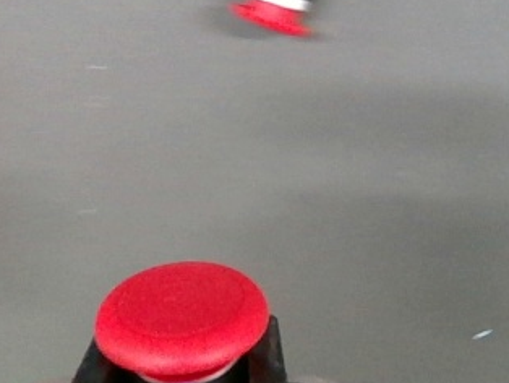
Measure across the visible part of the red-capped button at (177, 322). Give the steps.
Real size ~ 3.7 cm
Opposite edges: (96, 322), (266, 322)
Size in pixels = 266 - 96 = 170 px
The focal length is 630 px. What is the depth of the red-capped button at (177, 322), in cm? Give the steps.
Depth = focal length * real size / size in pixels = 630 * 3.7 / 170 = 13.7 cm
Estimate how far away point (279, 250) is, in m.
0.37
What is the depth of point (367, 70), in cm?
33.4
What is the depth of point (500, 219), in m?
0.36
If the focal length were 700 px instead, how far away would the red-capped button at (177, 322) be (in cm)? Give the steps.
Depth = focal length * real size / size in pixels = 700 * 3.7 / 170 = 15.2 cm
